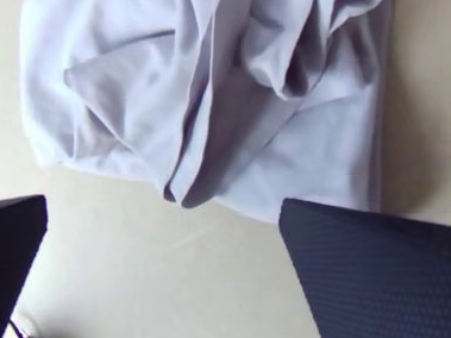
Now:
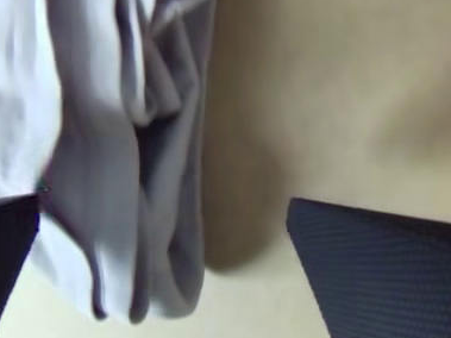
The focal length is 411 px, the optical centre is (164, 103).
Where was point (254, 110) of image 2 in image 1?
[423, 91]
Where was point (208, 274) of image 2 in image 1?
hidden
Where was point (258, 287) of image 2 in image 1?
hidden
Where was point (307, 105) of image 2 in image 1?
out of view
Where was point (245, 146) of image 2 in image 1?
[418, 119]
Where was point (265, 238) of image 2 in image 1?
[432, 189]
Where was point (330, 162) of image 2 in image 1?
out of view
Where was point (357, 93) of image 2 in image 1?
out of view
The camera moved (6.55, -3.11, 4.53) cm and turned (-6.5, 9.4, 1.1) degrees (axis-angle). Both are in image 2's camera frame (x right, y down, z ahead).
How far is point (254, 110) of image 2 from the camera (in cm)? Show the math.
Match in image 1: (423, 91)
Lens distortion: too large to triangulate
Estimated depth: about 14.3 cm
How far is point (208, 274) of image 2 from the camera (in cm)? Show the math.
Match in image 1: hidden, so can't triangulate
Estimated depth: about 16.1 cm
